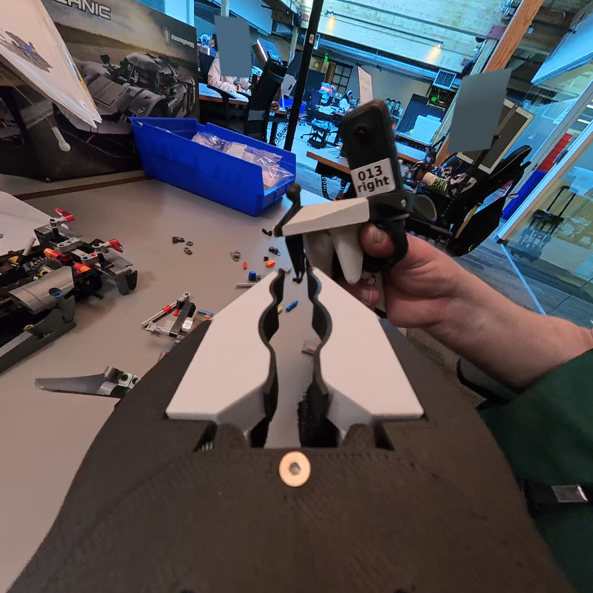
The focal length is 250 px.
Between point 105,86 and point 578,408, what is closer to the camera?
point 578,408

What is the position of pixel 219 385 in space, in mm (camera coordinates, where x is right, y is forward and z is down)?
(-22, 70, 25)

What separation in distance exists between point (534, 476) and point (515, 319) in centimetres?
13.0

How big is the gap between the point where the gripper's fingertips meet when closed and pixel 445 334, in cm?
17.6

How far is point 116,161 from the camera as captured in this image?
1.648 ft

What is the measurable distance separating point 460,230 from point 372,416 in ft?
7.29

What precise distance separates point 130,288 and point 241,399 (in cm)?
28.2

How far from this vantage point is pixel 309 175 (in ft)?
11.61

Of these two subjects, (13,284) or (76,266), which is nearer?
(13,284)

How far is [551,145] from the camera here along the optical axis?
361.3cm

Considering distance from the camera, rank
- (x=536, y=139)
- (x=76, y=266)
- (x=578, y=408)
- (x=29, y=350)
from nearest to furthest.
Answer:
(x=578, y=408) < (x=29, y=350) < (x=76, y=266) < (x=536, y=139)

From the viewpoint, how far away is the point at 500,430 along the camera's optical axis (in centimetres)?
20.5

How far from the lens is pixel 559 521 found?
0.15m

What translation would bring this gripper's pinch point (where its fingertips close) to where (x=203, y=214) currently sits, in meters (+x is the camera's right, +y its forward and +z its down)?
(-0.178, 0.323, -0.141)

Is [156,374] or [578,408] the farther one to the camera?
[578,408]

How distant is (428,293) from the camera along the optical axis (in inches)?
8.60

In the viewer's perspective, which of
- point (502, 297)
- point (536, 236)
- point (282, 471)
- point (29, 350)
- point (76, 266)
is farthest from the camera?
point (536, 236)

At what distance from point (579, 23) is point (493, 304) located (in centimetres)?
746.2

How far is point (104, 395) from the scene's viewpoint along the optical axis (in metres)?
0.14

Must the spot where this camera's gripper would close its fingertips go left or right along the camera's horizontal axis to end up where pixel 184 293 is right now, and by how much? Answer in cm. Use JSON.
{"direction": "left", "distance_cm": 13.3}

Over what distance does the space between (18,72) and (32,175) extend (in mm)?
246

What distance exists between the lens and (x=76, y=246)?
11.04 inches

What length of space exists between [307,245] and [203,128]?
2.113ft

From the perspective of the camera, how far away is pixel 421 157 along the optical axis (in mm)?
2645

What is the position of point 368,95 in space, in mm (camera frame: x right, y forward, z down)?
(553, 1899, -1536)

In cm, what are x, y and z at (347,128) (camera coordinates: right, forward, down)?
(4.7, 22.8, -15.4)

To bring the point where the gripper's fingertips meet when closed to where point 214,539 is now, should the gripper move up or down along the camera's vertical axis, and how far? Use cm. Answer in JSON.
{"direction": "down", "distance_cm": 5.5}
